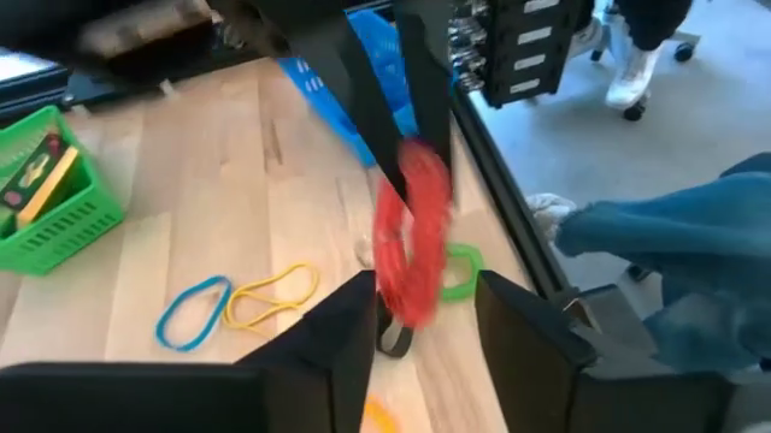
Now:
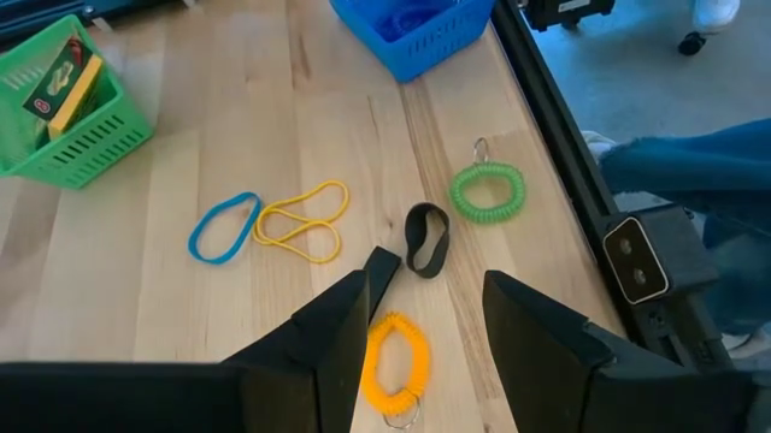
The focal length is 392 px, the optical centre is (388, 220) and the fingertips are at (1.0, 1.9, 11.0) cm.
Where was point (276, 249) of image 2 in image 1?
[245, 333]
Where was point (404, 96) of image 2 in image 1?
[369, 178]
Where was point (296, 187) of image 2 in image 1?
[267, 268]
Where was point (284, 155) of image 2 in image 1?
[255, 237]
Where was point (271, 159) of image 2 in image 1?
[242, 241]
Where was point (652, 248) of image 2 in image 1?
[597, 328]
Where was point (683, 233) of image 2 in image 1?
[623, 313]
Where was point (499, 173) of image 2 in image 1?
[460, 254]
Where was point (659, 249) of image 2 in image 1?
[603, 329]
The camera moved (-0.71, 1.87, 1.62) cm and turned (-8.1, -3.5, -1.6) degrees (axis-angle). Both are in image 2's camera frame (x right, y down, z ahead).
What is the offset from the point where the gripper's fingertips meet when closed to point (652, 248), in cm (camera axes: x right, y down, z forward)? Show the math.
In image 1: (597, 328)
Lens distortion: small
With the camera's turn undone = (597, 328) rotated by (8.1, 3.5, 1.6) degrees = (620, 279)
Parallax in x = 620 - 652 = -32 px
Pixels from centre = 620 - 388 = 232 px
Depth = (focal length * move right - pixels from centre * move ahead) / parallax = (392 * (-0.71) - 232 * 1.62) / (-32) = (-278.32 - 375.84) / (-32) = -654.16 / (-32) = 20.4 cm
Right of the camera: about 13.9 cm
Down from the camera: about 1.5 cm
From the fingertips = (right, down, depth) - fingertips = (13.9, 1.5, 20.4) - (1.0, 1.9, 11.0) = (12.9, -0.4, 9.4) cm
Between the fingers? no
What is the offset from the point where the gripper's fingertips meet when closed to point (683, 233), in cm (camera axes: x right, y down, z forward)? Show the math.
In image 1: (623, 313)
Lens distortion: small
With the camera's turn undone = (623, 313) rotated by (8.1, 3.5, 1.6) degrees = (648, 265)
Parallax in x = 648 - 683 = -35 px
Pixels from centre = 648 - 388 = 260 px
Depth = (focal length * move right - pixels from centre * move ahead) / parallax = (392 * (-0.71) - 260 * 1.62) / (-35) = (-278.32 - 421.2) / (-35) = -699.52 / (-35) = 20.0 cm
Right of the camera: about 15.3 cm
Down from the camera: about 0.7 cm
From the fingertips = (right, down, depth) - fingertips = (15.3, 0.7, 20.0) - (1.0, 1.9, 11.0) = (14.3, -1.2, 9.0) cm
Between the fingers? no
